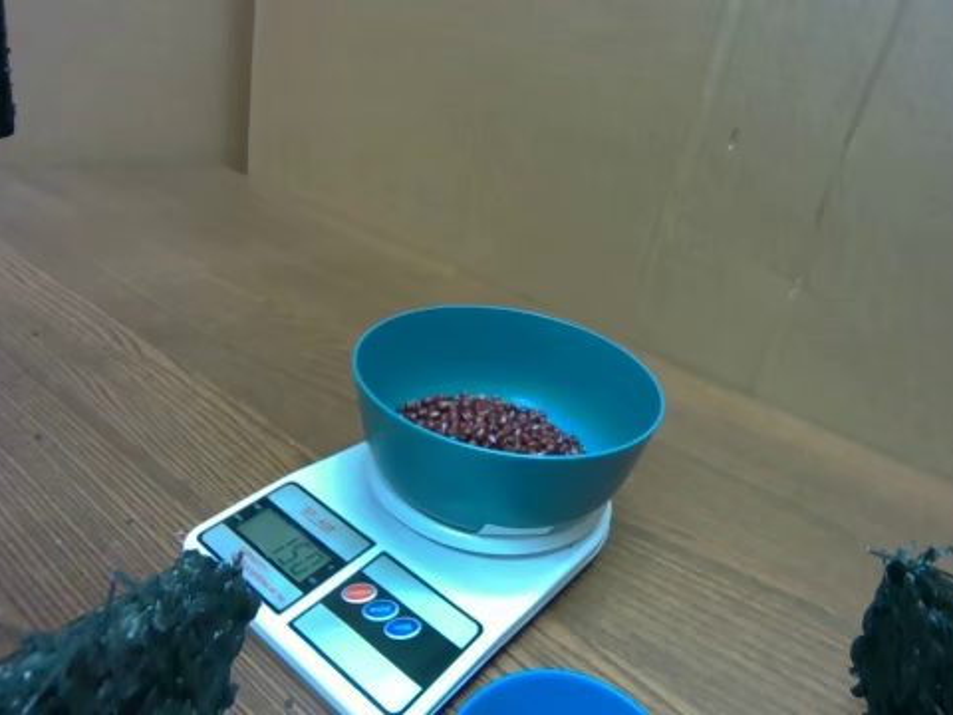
(1) Gripper needs to face the white scale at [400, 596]. What's the shift across and up/down?
Solution: 78 mm left, then 157 mm down.
(2) How far away along the pointing direction is the blue bowl at [511, 354] from the gripper fingertips?
Solution: Around 317 mm.
(3) If we only count the gripper's forward direction, how far is the white scale from the fingertips?
Solution: Around 154 mm.
